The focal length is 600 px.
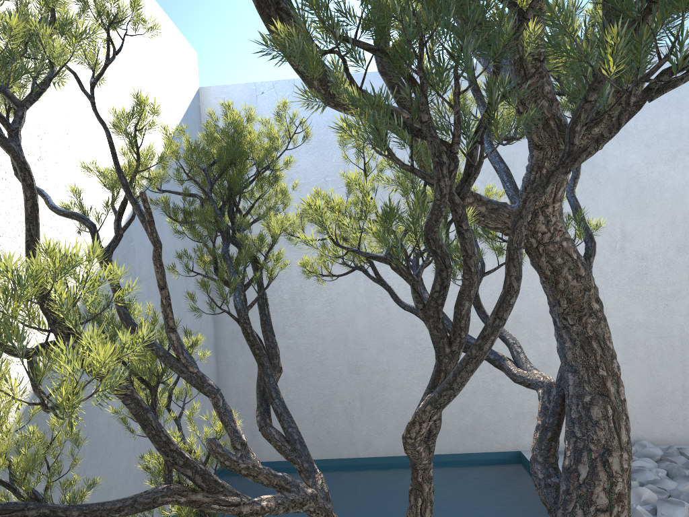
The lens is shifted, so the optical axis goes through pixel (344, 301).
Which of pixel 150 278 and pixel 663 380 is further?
pixel 663 380

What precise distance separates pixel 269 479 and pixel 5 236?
1.36 meters

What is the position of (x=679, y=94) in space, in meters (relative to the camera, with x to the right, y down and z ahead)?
(2.31, -1.43, 4.10)

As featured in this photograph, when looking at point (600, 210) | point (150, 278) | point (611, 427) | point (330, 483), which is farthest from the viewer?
point (600, 210)

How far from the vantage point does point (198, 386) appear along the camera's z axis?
1.35m

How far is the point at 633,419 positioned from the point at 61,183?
383 cm

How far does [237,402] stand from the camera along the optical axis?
14.3 ft

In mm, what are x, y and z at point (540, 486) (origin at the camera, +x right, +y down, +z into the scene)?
(451, 425, 1369)

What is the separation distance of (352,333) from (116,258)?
1.90m

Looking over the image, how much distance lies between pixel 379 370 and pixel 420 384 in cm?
31

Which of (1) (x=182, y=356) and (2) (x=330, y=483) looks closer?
(1) (x=182, y=356)

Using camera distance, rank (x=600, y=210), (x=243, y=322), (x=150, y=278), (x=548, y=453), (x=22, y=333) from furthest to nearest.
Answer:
(x=600, y=210) → (x=150, y=278) → (x=243, y=322) → (x=548, y=453) → (x=22, y=333)

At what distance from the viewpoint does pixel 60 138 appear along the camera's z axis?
2401 millimetres

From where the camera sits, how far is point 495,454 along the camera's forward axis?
4.22 m

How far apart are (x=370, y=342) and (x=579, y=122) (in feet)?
11.8

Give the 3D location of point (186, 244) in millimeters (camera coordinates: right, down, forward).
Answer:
(-1022, -369, 3854)

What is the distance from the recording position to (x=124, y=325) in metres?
1.37

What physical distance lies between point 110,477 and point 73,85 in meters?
1.71

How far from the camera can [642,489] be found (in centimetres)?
310

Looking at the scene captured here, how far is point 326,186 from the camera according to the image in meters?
4.28

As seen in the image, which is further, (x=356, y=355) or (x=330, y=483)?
(x=356, y=355)

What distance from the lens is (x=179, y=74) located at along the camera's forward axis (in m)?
3.93

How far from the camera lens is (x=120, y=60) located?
301cm
